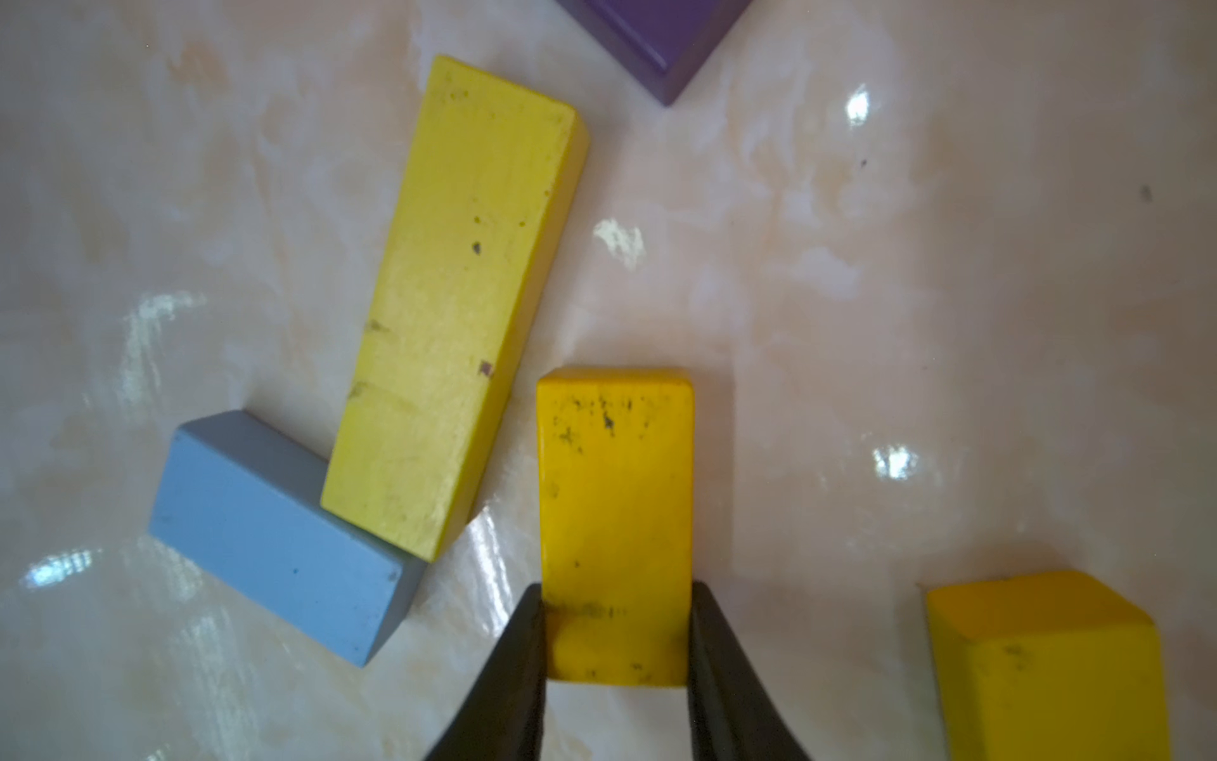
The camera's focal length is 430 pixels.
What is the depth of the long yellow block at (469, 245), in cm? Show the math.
True size ≈ 9.2 cm
Opposite edges: (386, 539), (516, 85)
Apparent size = √((516 - 386)² + (539 - 85)²) = 472 px
Distance = focal length · true size / apparent size = 430 · 9.2 / 472 = 8.4 cm
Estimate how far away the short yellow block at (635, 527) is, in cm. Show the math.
True size ≈ 2.9 cm
Opposite edges: (541, 526), (691, 528)
Apparent size = √((691 - 541)² + (528 - 526)²) = 150 px
Distance = focal length · true size / apparent size = 430 · 2.9 / 150 = 8.3 cm
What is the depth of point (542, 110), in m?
0.079
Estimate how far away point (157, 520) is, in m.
0.103
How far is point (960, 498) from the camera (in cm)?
9.1
